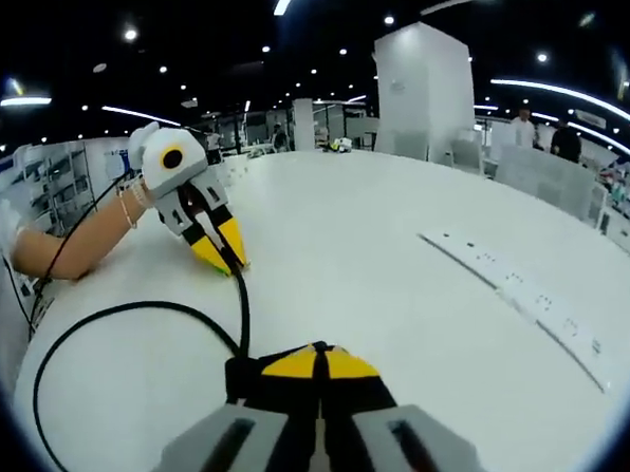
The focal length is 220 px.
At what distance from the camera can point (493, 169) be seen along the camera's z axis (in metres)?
1.67

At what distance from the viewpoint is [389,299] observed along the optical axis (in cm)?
16.6

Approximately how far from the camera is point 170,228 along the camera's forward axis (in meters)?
0.20

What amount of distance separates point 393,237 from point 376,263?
0.209 ft

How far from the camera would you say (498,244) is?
0.22 m

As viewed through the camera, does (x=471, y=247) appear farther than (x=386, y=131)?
No

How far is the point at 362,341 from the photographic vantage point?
132 millimetres

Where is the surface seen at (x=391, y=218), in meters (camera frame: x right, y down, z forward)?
(0.113, -0.027, 0.315)

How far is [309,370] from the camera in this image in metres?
0.08

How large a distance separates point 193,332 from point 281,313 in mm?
73

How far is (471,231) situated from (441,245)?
0.08 meters

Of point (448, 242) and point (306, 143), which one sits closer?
point (448, 242)

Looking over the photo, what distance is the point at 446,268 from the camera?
0.19 m

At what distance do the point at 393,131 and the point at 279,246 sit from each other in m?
3.18

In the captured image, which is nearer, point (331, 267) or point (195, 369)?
point (195, 369)

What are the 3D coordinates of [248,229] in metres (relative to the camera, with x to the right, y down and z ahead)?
(-0.095, -0.010, 0.312)

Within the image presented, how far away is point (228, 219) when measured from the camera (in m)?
0.22
